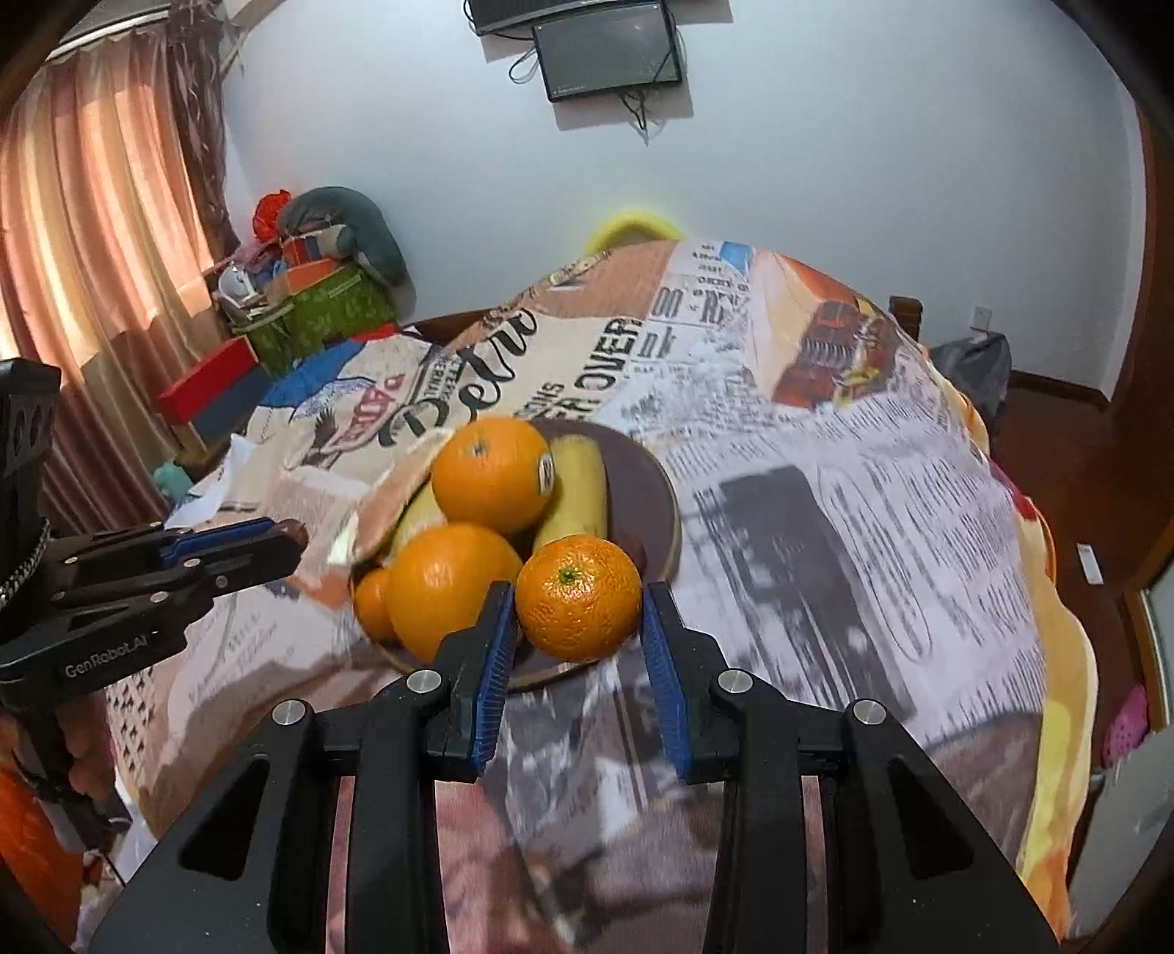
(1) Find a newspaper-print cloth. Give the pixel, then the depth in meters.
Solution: (843, 514), 0.229 metres
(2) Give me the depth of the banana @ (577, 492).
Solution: 0.237 metres
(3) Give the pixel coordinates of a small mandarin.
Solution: (577, 596)
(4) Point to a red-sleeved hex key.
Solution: I can't spot any red-sleeved hex key.
